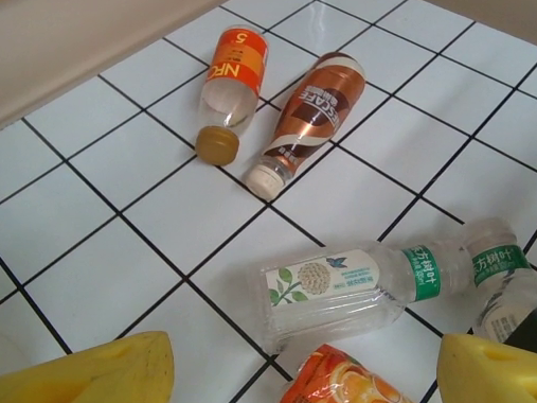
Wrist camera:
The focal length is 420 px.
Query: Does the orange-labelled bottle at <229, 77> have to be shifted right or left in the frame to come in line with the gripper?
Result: right
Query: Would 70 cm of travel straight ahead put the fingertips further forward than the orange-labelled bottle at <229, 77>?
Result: yes
